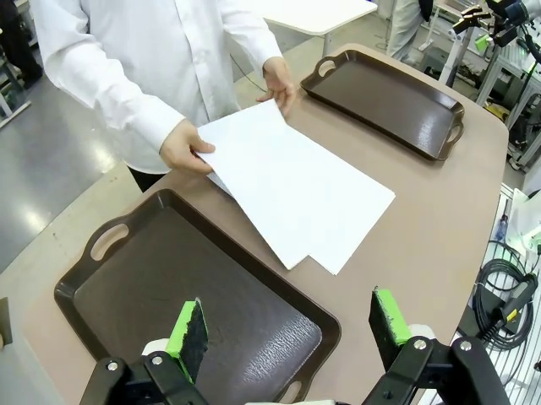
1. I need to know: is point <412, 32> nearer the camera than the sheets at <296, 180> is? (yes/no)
No
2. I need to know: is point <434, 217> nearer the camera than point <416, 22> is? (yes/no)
Yes
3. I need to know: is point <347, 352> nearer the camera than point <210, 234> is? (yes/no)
Yes
